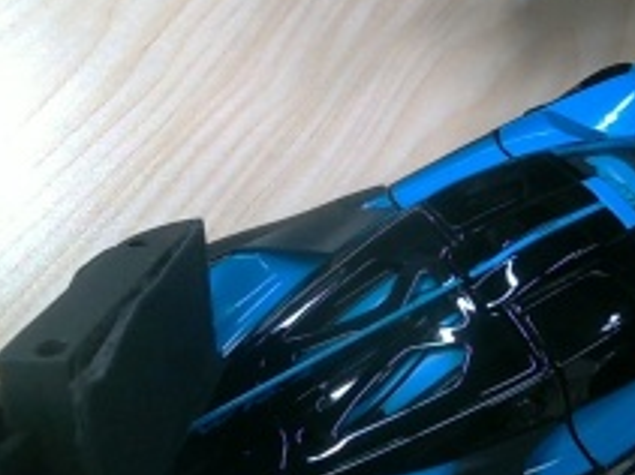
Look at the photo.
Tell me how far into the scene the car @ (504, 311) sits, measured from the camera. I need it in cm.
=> That's 9.7 centimeters.
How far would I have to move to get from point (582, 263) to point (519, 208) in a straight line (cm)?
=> Straight line: 1.4 centimeters.
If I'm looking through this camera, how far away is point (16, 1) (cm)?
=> The camera is 20.8 centimeters from point (16, 1).
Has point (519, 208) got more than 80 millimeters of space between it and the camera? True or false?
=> true
